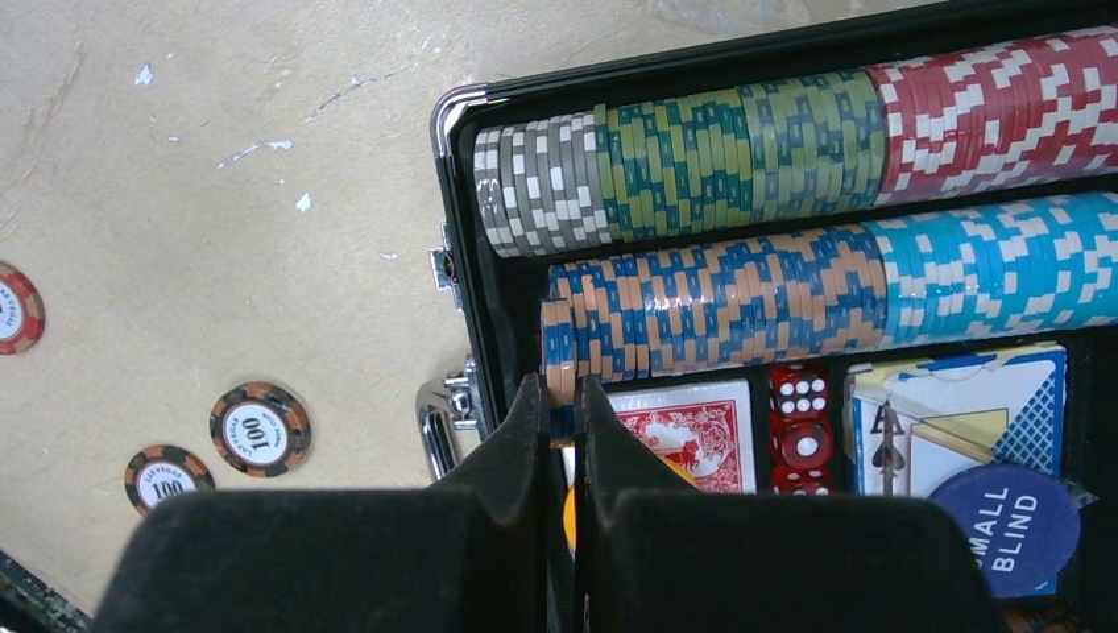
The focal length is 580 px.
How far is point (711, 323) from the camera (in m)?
0.163
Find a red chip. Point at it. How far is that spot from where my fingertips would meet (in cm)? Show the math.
Where the fingertips would meet: at (563, 384), depth ≈ 15.0 cm
Red chip: at (21, 302), depth ≈ 22.8 cm
Forward = object depth − fingertip depth = 22.8 − 15.0 = 7.8 cm
Right of the fingertips ≈ -22.0 cm
Down from the fingertips ≈ -2.5 cm
Straight-line distance = √(forward² + right² + down²) = √(7.8² + (-22.0)² + (-2.5)²) = 23.5 cm
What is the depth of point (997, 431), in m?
0.181
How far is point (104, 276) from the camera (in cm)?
22.5
